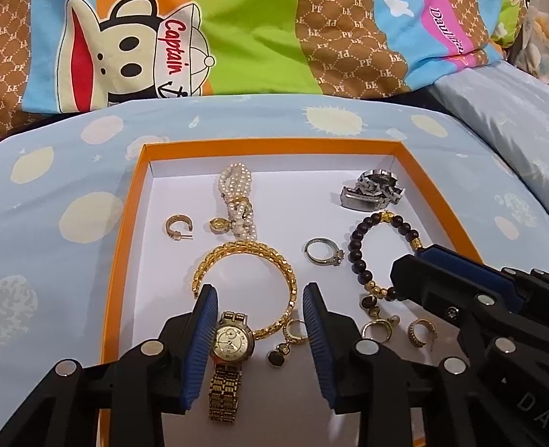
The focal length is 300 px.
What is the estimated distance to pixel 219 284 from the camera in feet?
0.535

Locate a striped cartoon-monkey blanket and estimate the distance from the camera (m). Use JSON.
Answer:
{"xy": [161, 5], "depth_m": 0.292}

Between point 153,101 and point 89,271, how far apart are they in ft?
0.713

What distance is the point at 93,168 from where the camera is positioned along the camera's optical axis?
0.702ft

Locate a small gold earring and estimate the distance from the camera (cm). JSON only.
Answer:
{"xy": [176, 227], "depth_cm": 18.6}

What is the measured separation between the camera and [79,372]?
0.205ft

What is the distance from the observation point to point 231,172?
0.213 m

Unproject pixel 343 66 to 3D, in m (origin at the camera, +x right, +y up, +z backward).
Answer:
(0.100, 0.219, -0.372)

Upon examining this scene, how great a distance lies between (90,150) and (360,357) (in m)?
0.266

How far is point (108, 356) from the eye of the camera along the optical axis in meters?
0.103

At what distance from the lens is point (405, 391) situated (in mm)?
60

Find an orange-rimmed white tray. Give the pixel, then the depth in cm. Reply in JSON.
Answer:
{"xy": [122, 238], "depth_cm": 14.3}

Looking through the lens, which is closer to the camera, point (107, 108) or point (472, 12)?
point (107, 108)

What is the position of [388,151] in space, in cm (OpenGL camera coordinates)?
(9.6, 5.9, -23.2)

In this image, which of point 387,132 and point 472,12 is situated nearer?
point 387,132

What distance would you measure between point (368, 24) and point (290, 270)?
427mm

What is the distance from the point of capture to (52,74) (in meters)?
0.272

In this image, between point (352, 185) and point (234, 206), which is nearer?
point (234, 206)

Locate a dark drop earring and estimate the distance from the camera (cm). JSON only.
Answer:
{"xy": [276, 357], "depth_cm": 13.7}

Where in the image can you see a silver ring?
(324,251)

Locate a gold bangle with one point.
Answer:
(246, 255)

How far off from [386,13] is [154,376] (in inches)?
21.55

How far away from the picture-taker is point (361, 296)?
6.55 inches
